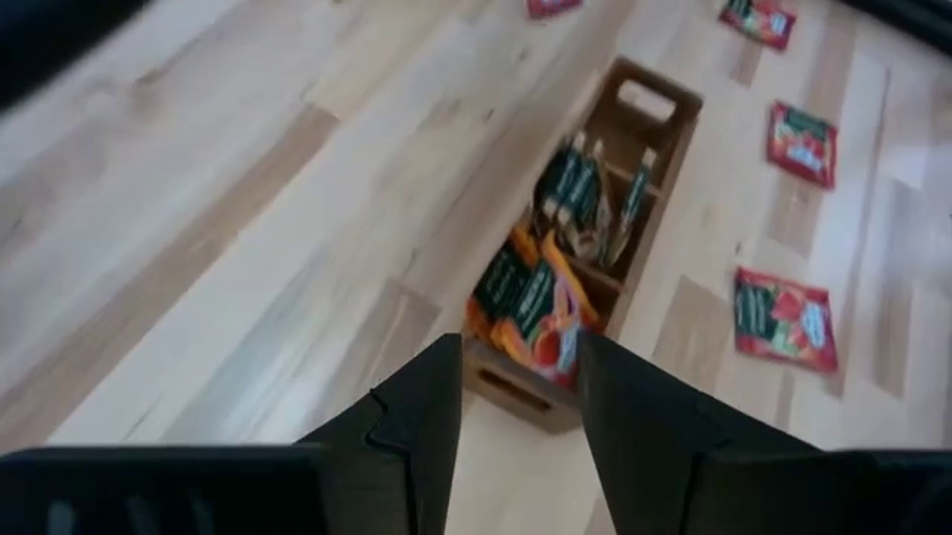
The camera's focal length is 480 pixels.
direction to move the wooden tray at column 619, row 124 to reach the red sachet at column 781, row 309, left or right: right
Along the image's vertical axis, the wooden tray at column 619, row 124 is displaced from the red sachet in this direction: up.
